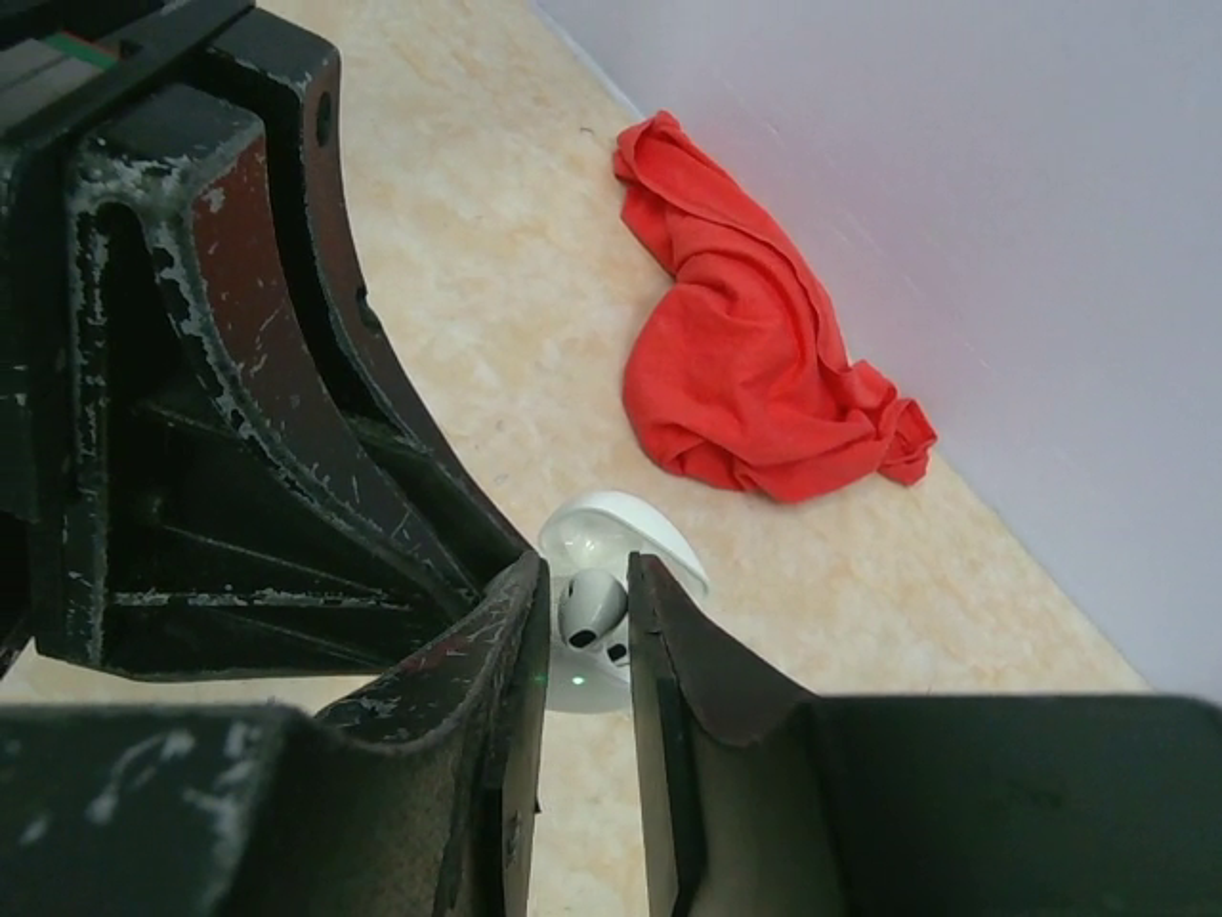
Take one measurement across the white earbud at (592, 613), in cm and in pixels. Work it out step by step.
Physical size: about 1.5 cm
Edges: (592, 570), (592, 642)
Size in the image = 642 - 570 = 72 px
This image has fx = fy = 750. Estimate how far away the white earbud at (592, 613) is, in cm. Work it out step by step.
Depth = focal length * physical size / size in the image = 750 * 1.5 / 72 = 15.6 cm
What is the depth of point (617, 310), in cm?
57.9
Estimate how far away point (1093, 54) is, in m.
0.502
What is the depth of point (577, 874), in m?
0.371
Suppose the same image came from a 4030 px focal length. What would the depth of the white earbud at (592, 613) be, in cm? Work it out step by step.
Depth = focal length * physical size / size in the image = 4030 * 1.5 / 72 = 84.0 cm
